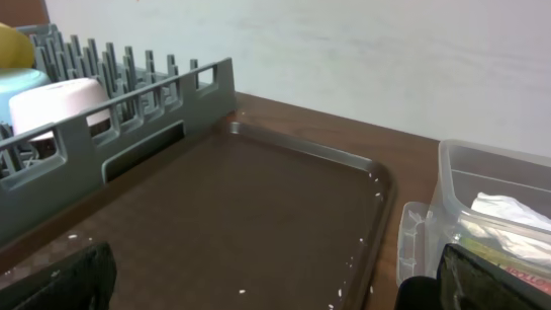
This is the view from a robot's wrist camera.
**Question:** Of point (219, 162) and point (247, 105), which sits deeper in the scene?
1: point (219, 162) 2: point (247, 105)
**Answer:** 2

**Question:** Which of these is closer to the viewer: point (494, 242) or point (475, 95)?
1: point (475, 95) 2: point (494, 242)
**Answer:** 2

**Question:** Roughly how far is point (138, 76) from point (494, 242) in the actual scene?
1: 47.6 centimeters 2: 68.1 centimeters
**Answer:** 2

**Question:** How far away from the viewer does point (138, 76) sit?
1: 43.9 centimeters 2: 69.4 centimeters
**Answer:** 2

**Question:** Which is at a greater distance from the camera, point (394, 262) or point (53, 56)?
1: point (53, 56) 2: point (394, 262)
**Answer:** 1

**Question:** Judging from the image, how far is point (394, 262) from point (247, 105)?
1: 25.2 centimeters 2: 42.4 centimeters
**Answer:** 2

